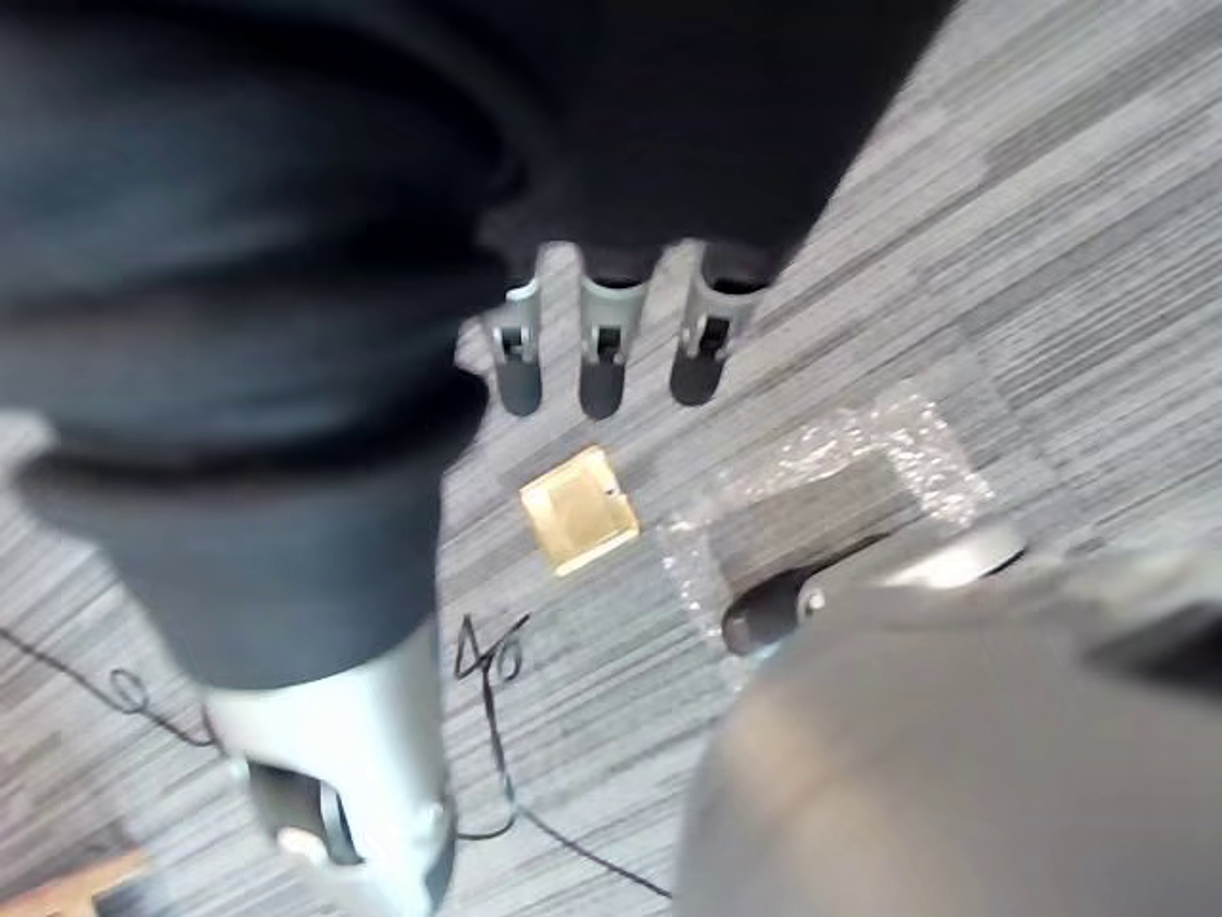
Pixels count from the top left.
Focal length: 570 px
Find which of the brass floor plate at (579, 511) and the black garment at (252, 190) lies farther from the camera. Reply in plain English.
The brass floor plate sits farther back.
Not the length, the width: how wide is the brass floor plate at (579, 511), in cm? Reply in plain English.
Something like 10.9 centimetres.
